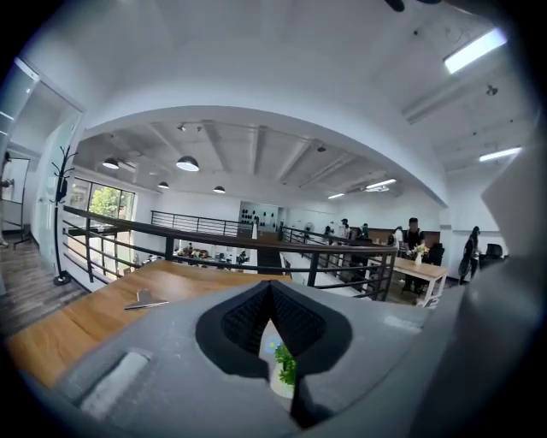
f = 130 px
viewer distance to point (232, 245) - 1.052 metres.
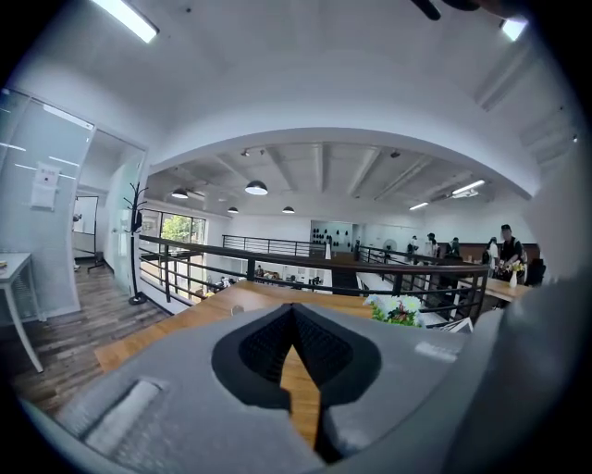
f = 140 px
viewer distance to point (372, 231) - 7.379 metres.
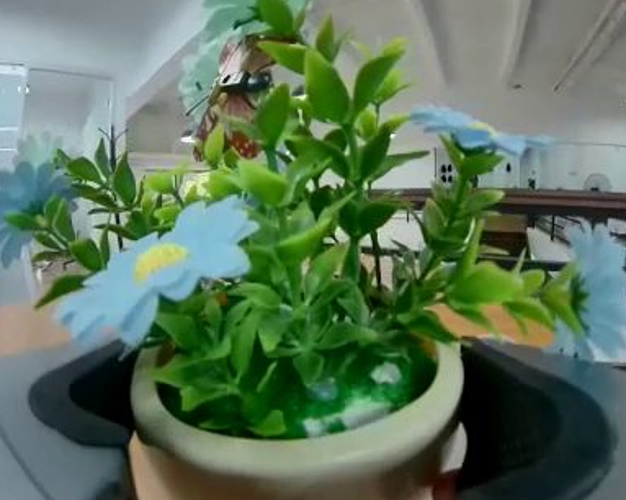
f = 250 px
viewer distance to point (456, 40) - 3.342 metres.
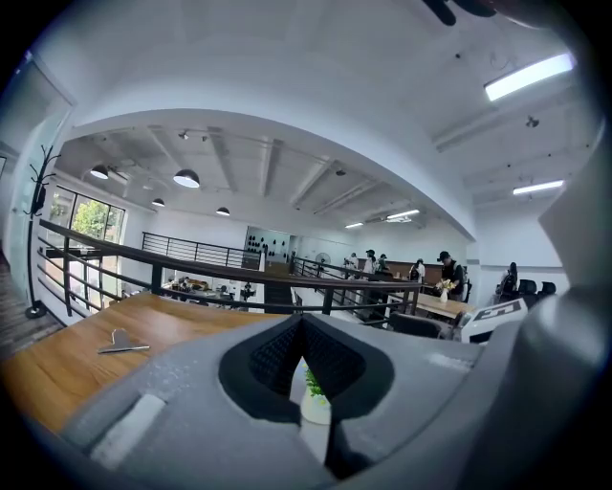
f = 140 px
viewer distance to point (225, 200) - 6.442 metres.
